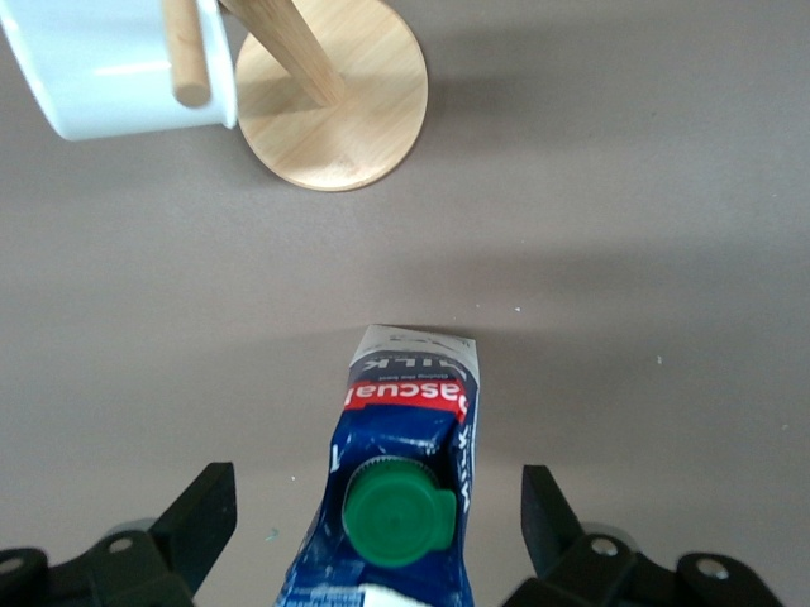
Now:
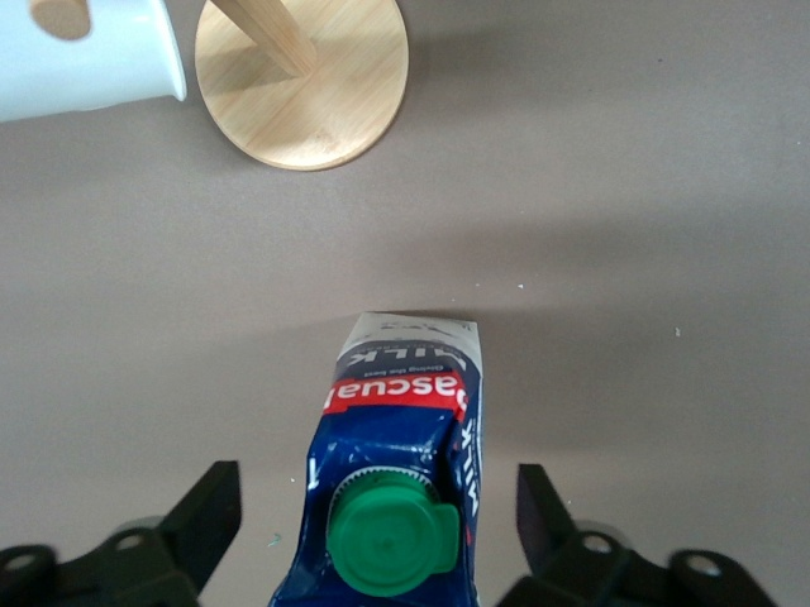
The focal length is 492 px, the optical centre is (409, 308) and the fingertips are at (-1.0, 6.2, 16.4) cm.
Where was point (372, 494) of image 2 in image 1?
[384, 478]
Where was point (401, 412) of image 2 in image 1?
[411, 412]
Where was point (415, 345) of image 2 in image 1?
[422, 356]
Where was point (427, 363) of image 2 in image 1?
[433, 372]
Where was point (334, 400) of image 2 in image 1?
[354, 398]
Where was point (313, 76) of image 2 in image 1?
[340, 107]
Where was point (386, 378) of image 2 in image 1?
[398, 382]
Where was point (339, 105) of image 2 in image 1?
[362, 135]
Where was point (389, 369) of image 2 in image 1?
[400, 375]
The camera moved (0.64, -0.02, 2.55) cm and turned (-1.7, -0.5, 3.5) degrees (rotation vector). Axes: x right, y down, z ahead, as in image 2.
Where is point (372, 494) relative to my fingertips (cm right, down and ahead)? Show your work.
Match in image 1: (384, 478)
Lens distortion: small
Corrected for the turn = (384, 478) rotated by (1.7, 0.5, -3.5) degrees = (398, 463)
Disparity in y = 463 - 494 = -31 px
Pixels from centre = 463 - 308 = 155 px
Depth = (focal length * move down - pixels from centre * move ahead) / disparity = (492 * (-0.02) - 155 * 2.55) / (-31) = (-9.84 - 395.25) / (-31) = -405.09 / (-31) = 13.1 cm
Right of the camera = (x - centre x) * depth / focal length = (372 - 409) * 13.1 / 492 = -1.0 cm
Down from the camera = (y - centre y) * depth / focal length = (494 - 308) * 13.1 / 492 = 5.0 cm
From the fingertips = (right, down, depth) - fingertips = (-1.0, 5.0, 13.1) - (-1.0, 6.2, 16.4) = (0.0, -1.2, -3.3) cm
Would closing now pinch that exact spot? maybe
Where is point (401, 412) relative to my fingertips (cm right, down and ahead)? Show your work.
Match in image 1: (411, 412)
Lens distortion: small
Corrected for the turn = (411, 412) rotated by (1.7, 0.5, -3.5) degrees = (421, 396)
Disparity in x = 421 - 401 = 20 px
Pixels from centre = 421 - 409 = 12 px
Depth = (focal length * move right - pixels from centre * move ahead) / disparity = (492 * 0.64 - 12 * 2.55) / 20 = (314.88 - 30.6) / 20 = 284.28 / 20 = 14.2 cm
Right of the camera = (x - centre x) * depth / focal length = (401 - 409) * 14.2 / 492 = -0.2 cm
Down from the camera = (y - centre y) * depth / focal length = (412 - 308) * 14.2 / 492 = 3.0 cm
From the fingertips = (right, down, depth) - fingertips = (-0.2, 3.0, 14.2) - (-1.0, 6.2, 16.4) = (0.8, -3.2, -2.2) cm
Would closing now pinch that exact spot? no
